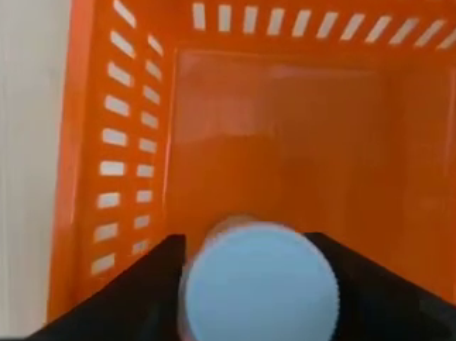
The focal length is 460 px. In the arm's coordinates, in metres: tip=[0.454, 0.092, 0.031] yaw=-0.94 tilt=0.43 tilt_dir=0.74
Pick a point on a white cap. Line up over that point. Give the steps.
White cap: at (259, 302)
Going straight down, the gripper lands at: (250, 254)
Error right in the picture ≈ 0.000 m
Error up in the picture ≈ -0.005 m
Picture right, in the arm's axes = (cos(yaw), sin(yaw)) = (cos(-0.94), sin(-0.94)) = (0.590, -0.808)
Picture up, in the arm's axes = (-sin(yaw), cos(yaw)) = (0.808, 0.590)
Move = error right × picture right + error up × picture up = 0.000 × (0.590, -0.808) + (-0.005) × (0.808, 0.590) = (-0.004, -0.003) m
Goal = tip + move = (0.454, 0.092) + (-0.004, -0.003) = (0.450, 0.089) m
Length of the move = √((-0.004)² + (-0.003)²) = 0.005 m
Lined up before moving (within 0.02 m)? 0.005 < 0.02, so yes
